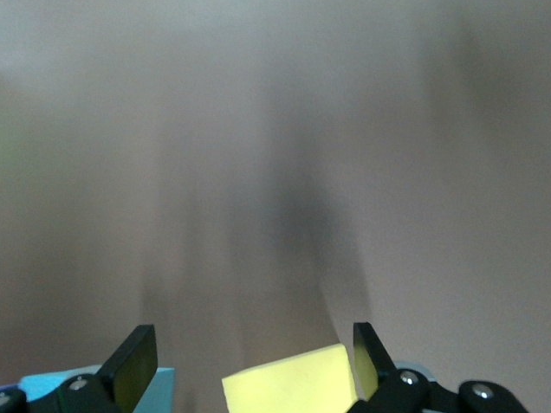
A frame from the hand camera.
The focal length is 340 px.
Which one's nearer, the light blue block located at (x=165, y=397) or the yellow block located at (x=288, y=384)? the yellow block
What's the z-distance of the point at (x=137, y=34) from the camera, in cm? 36 cm
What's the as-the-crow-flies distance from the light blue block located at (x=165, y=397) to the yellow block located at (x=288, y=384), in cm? 10 cm
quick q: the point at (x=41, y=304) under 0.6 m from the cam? yes
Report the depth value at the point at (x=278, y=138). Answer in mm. 285 mm
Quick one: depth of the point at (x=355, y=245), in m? 0.24 m
